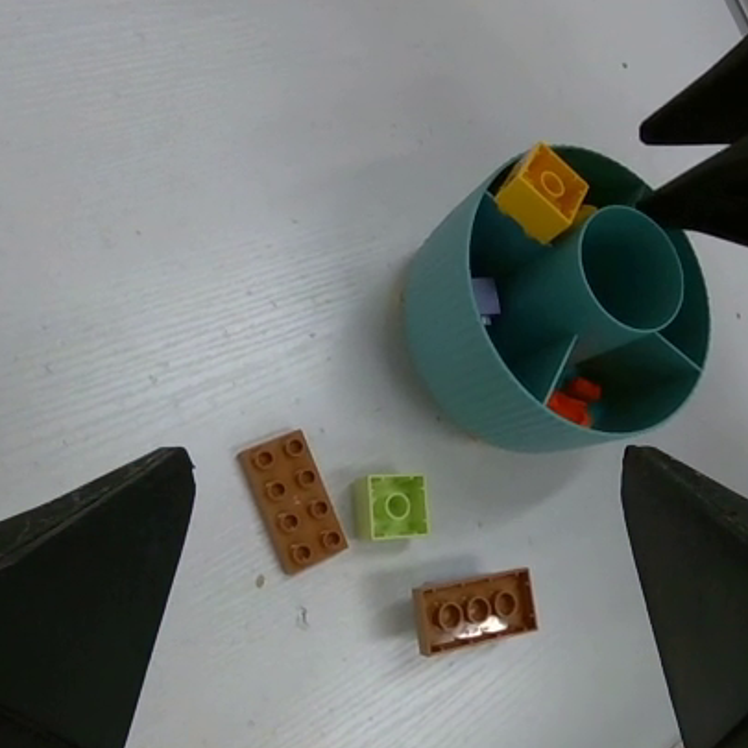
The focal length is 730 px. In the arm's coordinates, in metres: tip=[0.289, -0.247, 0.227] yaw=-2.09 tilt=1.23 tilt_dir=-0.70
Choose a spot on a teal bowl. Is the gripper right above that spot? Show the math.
Teal bowl: pixel (492, 377)
Going straight down, the gripper lands at: (213, 542)
Gap right in the image ≈ 0.103 m
Gap up in the image ≈ 0.069 m
Image right, in the arm's axes = (cos(yaw), sin(yaw)) = (cos(-2.09), sin(-2.09)) = (-0.496, -0.868)
Image up, in the arm's axes = (-sin(yaw), cos(yaw)) = (0.868, -0.496)
Move = gap right · image right + gap up · image up = 0.103 · (-0.496, -0.868) + 0.069 · (0.868, -0.496) = (0.009, -0.124) m
Goal = tip + move = (0.289, -0.247) + (0.009, -0.124) = (0.298, -0.371) m
Length of the move = √(0.009² + (-0.124)²) = 0.124 m
Lined up (within 0.02 m)? 0.124 ≥ 0.02, so no
